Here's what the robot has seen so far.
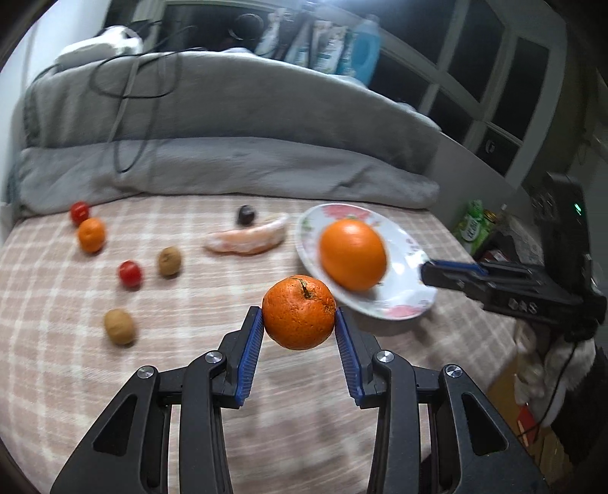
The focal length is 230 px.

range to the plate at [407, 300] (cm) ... 22.7
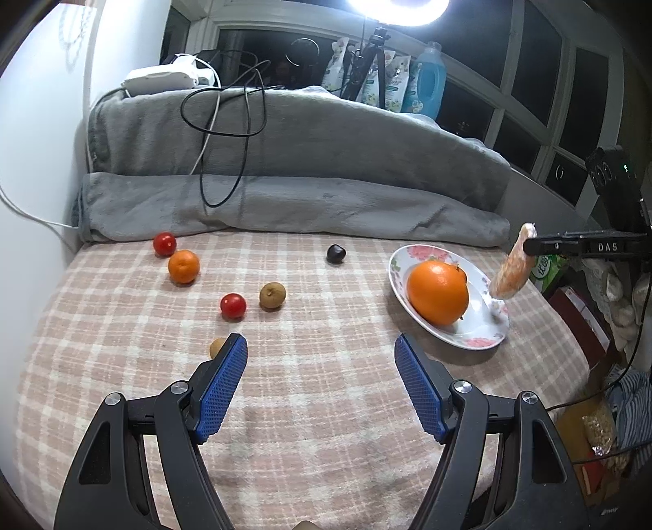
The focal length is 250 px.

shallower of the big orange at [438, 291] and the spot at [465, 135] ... big orange at [438, 291]
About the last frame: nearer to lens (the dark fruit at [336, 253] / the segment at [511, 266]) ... segment
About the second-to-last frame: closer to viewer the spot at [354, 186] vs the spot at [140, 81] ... spot at [140, 81]
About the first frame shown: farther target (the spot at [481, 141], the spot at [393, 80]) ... spot at [481, 141]
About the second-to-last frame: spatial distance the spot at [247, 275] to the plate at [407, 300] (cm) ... 16.8
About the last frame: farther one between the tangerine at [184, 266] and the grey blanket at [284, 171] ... grey blanket
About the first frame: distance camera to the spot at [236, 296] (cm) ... 20.3
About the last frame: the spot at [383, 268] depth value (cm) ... 33.6
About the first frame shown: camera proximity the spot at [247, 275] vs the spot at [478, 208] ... spot at [247, 275]
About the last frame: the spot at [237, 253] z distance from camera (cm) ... 30.3
